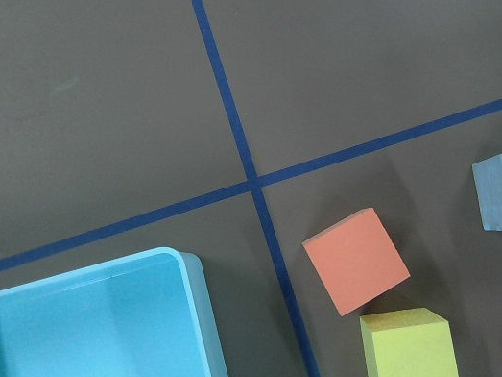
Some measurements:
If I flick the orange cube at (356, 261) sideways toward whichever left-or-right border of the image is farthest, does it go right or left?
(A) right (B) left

(B) left

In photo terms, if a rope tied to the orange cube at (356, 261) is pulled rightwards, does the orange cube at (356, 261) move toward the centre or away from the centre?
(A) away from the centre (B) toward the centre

(A) away from the centre

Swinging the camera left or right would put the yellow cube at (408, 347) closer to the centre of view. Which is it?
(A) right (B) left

(A) right

